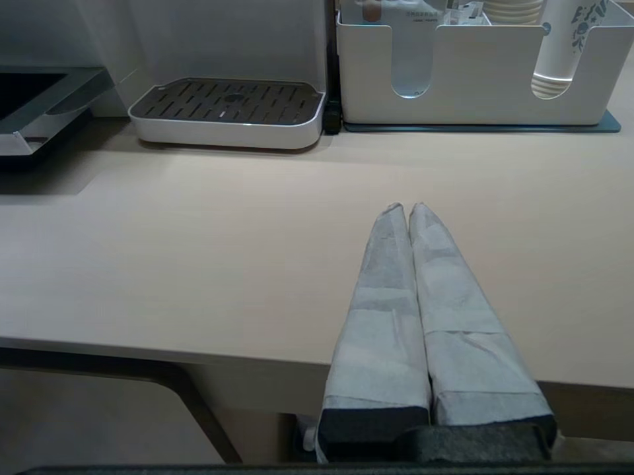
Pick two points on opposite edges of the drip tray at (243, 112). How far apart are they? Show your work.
Real span ~ 19.3 cm
Edge pixels: (131, 108), (321, 116)
Span in the image = sqrt((321 - 131)**2 + (116 - 108)**2) = 190 px
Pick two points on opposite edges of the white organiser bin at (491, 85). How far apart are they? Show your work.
Real span ~ 10.0 cm
Edge pixels: (488, 25), (494, 124)
Span in the image = sqrt((494 - 488)**2 + (124 - 25)**2) = 99 px
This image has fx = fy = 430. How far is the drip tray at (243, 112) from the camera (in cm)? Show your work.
Depth = focal length * real span / span in the image = 430 * 19.3 / 190 = 43.7 cm
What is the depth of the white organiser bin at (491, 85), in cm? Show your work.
Depth = focal length * real span / span in the image = 430 * 10.0 / 99 = 43.4 cm
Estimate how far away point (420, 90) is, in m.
0.44
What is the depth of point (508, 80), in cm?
42.3
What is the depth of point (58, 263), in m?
0.32
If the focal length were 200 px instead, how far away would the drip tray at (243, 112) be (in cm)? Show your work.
Depth = focal length * real span / span in the image = 200 * 19.3 / 190 = 20.3 cm
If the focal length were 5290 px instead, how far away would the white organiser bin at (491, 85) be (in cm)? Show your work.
Depth = focal length * real span / span in the image = 5290 * 10.0 / 99 = 534.3 cm
